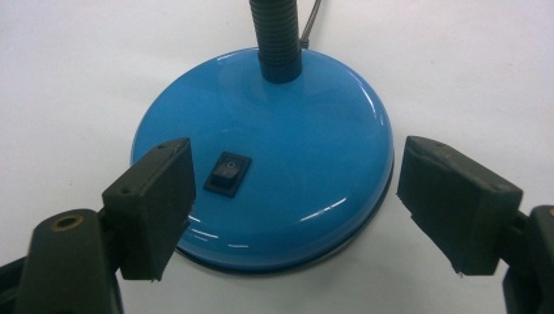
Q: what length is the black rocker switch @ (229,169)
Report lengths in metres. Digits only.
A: 0.019
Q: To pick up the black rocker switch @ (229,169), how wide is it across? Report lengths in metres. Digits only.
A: 0.013
